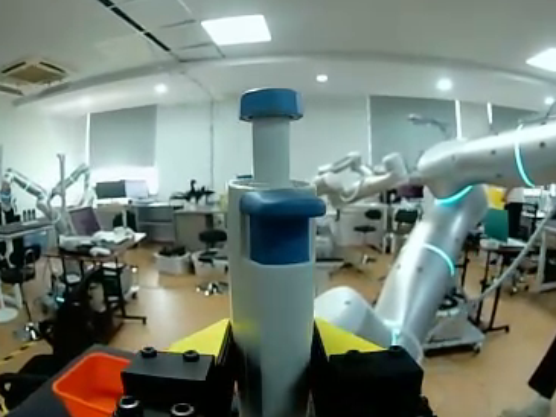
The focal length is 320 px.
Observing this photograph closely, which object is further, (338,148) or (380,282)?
(338,148)

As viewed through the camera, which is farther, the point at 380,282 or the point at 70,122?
the point at 70,122

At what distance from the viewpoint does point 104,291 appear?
2.41 meters

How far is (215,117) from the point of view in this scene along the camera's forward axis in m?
5.22

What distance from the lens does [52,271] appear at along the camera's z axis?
2762 mm

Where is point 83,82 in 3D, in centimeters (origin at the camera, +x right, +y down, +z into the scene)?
(-267.3, -172.0, 361.8)

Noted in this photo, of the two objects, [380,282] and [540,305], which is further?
[380,282]

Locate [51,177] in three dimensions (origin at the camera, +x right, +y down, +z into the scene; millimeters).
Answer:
(-4106, -547, 4804)

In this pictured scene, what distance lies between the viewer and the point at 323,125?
5.11 metres

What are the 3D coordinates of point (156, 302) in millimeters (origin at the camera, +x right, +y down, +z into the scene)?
(-1152, 898, 2838)

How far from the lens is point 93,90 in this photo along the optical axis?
387.5 centimetres

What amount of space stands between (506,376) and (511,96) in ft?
14.97

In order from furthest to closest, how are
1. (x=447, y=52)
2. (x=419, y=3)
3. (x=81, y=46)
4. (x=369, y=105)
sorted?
1. (x=369, y=105)
2. (x=447, y=52)
3. (x=81, y=46)
4. (x=419, y=3)

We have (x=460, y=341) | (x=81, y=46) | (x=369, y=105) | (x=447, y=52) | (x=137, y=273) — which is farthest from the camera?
(x=369, y=105)

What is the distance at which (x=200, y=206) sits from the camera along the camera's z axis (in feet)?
14.44

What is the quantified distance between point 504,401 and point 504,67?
3905 mm

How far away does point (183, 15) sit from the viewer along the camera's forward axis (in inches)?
94.48

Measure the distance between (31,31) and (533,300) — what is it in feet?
18.09

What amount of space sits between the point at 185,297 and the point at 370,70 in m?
3.46

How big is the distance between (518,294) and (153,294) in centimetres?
385.0

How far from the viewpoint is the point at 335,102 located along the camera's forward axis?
16.610 ft

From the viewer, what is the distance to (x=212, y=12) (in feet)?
7.88

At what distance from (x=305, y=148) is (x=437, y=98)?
8.187 ft
